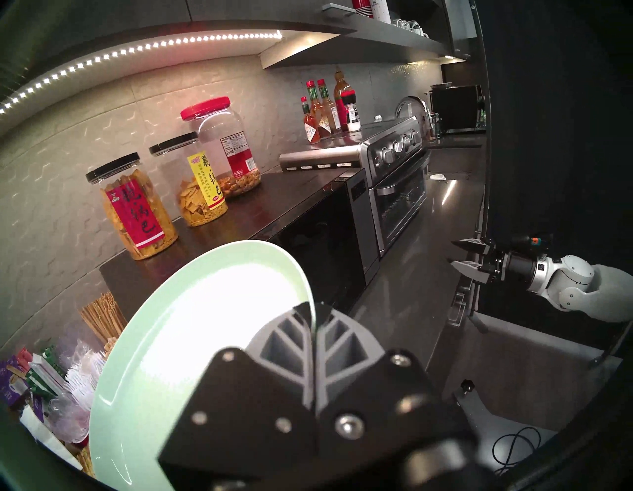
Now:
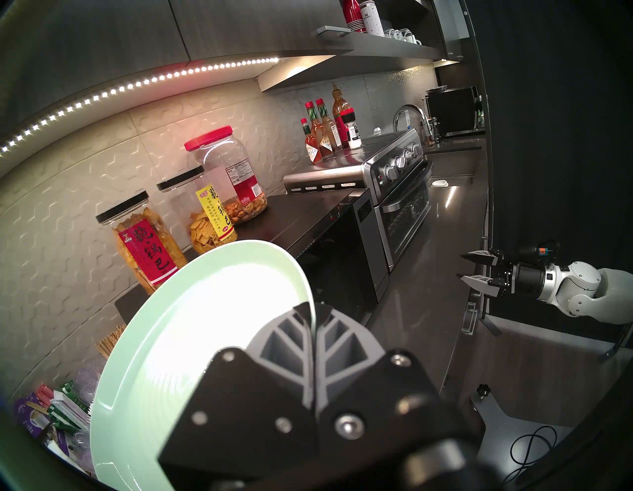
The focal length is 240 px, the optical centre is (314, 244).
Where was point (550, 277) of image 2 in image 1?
[542, 268]
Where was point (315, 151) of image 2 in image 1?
[313, 130]
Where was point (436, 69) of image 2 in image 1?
[442, 66]
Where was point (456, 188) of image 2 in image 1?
[453, 183]
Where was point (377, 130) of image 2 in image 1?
[378, 117]
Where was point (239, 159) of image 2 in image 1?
[235, 131]
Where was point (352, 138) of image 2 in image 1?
[352, 120]
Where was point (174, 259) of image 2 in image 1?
[161, 223]
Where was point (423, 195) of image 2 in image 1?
[419, 184]
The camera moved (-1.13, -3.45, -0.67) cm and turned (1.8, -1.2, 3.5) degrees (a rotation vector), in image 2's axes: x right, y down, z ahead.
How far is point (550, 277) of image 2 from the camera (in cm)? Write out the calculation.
Same point in image 1: (542, 268)
Lens distortion: too large to triangulate
Depth by eye ≈ 39.6 cm
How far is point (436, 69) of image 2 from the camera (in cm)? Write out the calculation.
Same point in image 1: (442, 66)
Lens distortion: too large to triangulate
Depth by eye ≈ 245.9 cm
